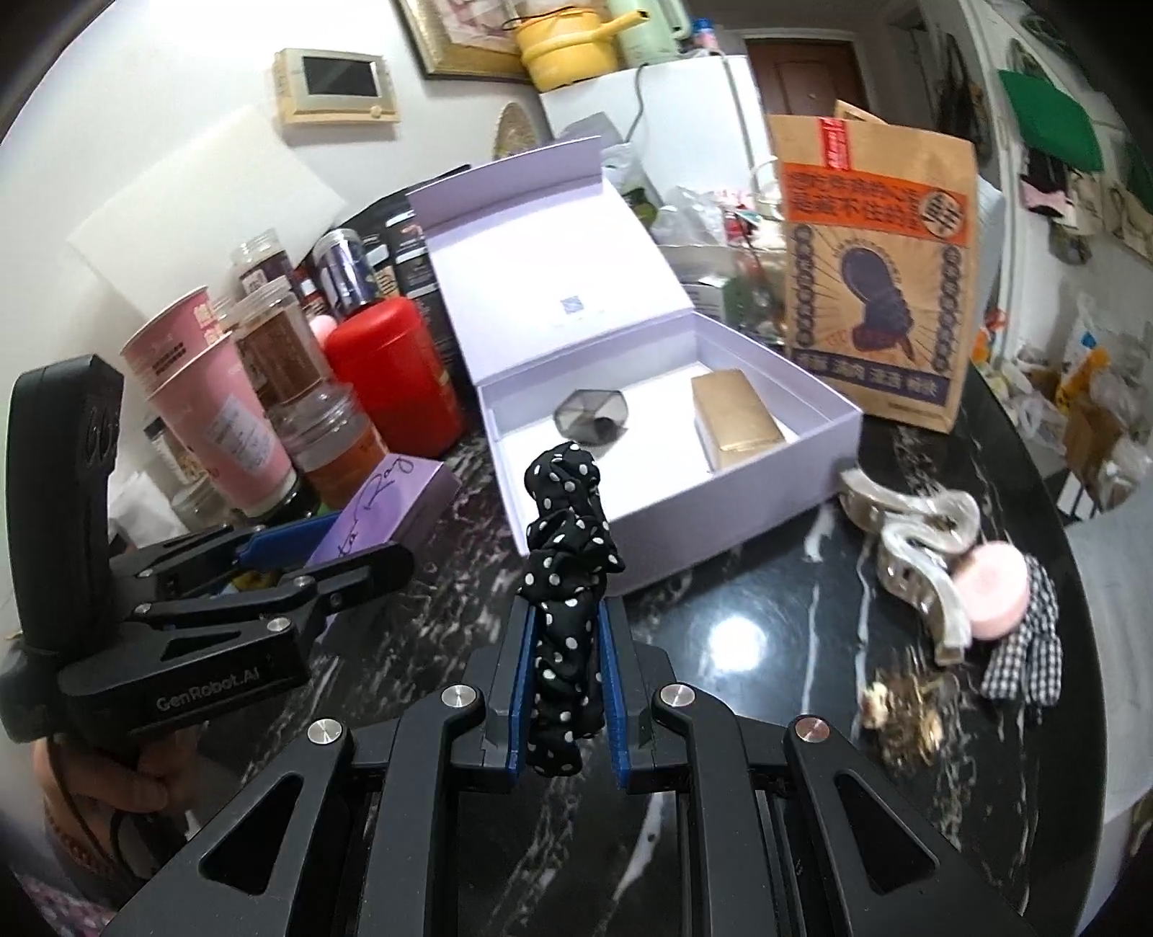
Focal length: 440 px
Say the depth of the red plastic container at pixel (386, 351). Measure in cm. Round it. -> 35 cm
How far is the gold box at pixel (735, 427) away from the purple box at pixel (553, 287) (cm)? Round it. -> 24 cm
